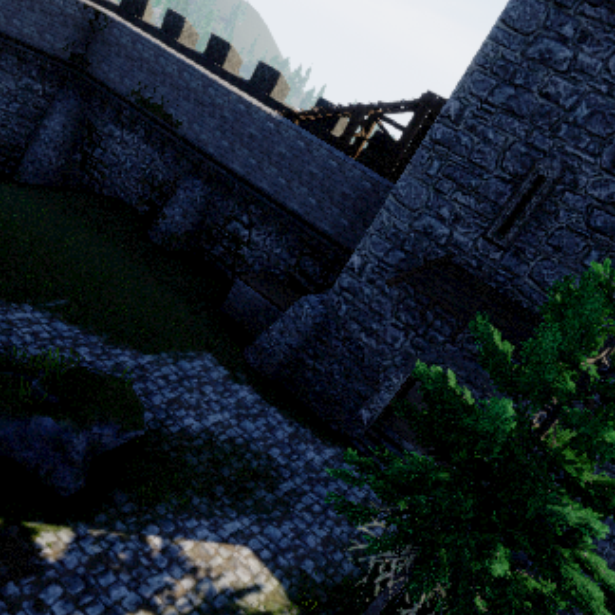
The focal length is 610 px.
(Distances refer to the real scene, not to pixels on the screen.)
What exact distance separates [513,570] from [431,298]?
8899mm

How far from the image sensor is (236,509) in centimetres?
1446

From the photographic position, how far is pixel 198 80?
24.9 meters

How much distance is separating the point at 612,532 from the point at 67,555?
14.4 metres

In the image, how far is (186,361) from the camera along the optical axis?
1856cm

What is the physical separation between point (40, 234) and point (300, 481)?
1281 cm

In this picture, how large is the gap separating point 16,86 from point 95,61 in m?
4.22

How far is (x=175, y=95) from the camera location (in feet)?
83.5

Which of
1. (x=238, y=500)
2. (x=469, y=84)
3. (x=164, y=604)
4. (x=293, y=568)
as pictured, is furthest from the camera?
(x=469, y=84)

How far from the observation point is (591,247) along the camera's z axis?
55.8ft

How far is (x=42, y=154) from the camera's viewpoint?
91.4 feet

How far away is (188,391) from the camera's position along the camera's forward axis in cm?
1740

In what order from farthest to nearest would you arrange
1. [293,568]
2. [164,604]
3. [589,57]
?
[589,57], [293,568], [164,604]

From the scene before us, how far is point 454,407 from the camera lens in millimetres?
10981

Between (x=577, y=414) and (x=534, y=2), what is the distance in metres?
11.9

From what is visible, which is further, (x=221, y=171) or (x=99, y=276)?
(x=221, y=171)

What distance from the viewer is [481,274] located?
1819 centimetres

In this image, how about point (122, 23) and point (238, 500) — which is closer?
point (238, 500)

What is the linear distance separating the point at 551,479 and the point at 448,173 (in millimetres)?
10514

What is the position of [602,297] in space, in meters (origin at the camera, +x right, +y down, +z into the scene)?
(3.79, -0.08, 8.92)

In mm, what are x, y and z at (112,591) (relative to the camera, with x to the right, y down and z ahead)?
(-3623, 5298, 10468)

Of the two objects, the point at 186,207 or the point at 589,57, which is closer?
the point at 589,57

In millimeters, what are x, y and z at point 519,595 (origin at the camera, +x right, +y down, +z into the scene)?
(3303, 4661, 10154)
